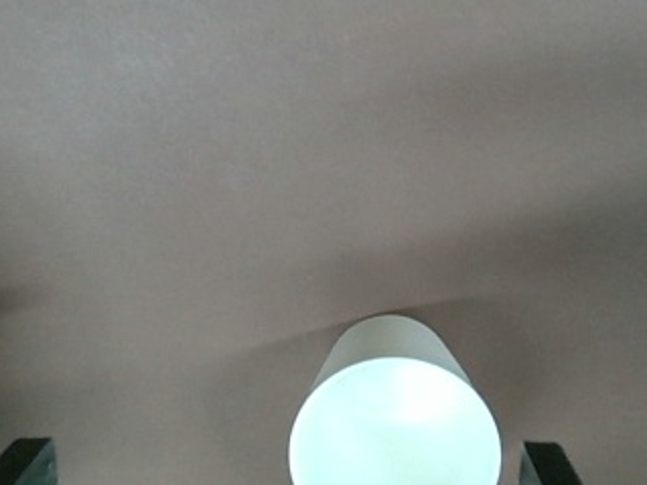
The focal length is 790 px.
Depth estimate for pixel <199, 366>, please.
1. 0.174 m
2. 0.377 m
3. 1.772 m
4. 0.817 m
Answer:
2
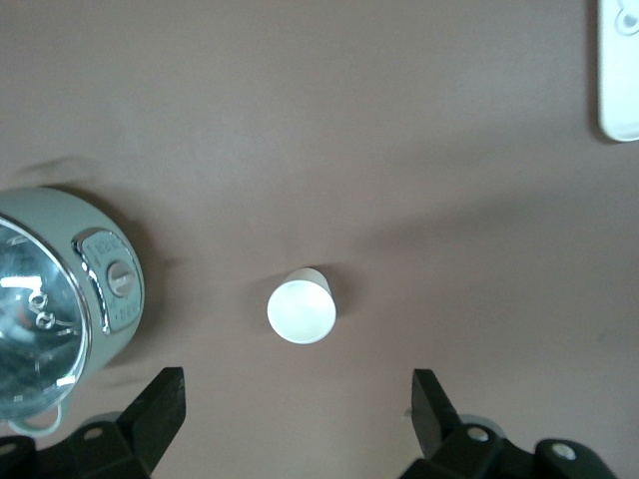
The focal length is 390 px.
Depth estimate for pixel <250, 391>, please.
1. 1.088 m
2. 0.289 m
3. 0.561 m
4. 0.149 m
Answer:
3
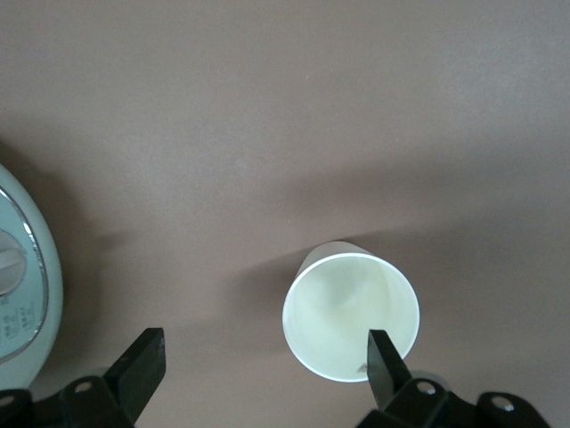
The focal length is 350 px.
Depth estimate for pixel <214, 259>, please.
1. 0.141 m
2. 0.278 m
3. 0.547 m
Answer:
2
